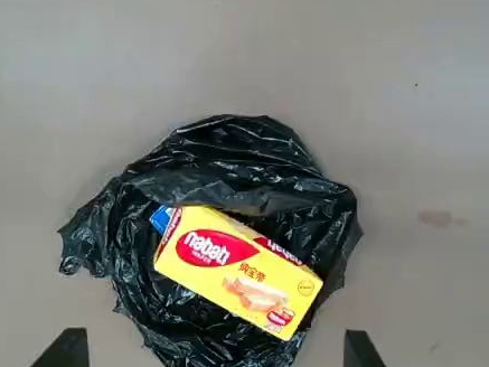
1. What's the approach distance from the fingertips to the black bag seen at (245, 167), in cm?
About 42.0 centimetres.
